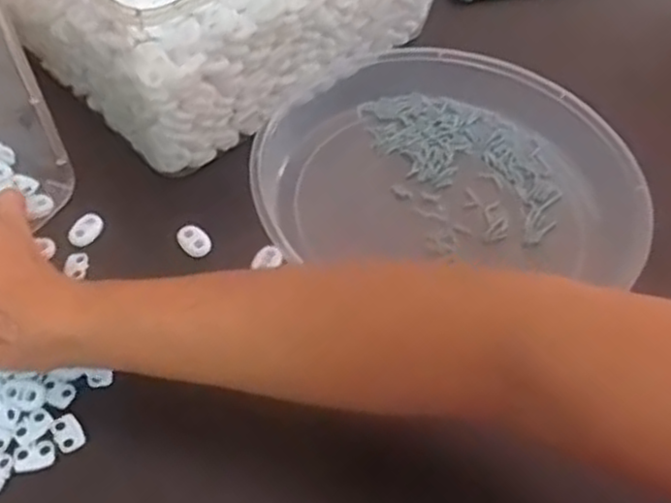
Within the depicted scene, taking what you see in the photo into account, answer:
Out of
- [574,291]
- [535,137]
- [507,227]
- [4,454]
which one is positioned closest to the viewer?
[574,291]

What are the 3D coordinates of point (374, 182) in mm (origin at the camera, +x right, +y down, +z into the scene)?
(25, -45, 473)

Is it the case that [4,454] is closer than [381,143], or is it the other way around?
[4,454]

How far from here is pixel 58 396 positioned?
1.227 ft

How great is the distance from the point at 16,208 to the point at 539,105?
1.128 ft

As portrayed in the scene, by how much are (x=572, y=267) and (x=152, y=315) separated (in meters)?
0.253

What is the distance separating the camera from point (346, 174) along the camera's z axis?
470 mm

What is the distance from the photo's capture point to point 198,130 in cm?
44.5

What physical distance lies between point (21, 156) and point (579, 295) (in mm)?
347

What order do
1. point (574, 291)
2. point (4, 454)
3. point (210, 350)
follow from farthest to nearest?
point (4, 454), point (210, 350), point (574, 291)

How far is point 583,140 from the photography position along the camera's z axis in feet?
1.608

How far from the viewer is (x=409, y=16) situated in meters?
0.547

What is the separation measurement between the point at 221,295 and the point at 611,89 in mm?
636

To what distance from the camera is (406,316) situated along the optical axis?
296 millimetres

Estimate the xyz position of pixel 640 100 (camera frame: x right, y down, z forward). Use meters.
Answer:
(0.334, -0.166, 0.799)

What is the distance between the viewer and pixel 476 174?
487 mm

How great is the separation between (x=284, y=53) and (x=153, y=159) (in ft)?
0.351

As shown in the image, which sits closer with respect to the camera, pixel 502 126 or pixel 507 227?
pixel 507 227

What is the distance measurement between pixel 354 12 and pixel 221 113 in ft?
0.368

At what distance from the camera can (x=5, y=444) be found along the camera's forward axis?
0.357 meters

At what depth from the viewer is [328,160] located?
18.66 inches

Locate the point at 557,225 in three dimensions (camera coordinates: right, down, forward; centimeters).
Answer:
(13.9, -1.7, 46.3)

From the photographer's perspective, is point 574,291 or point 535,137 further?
point 535,137
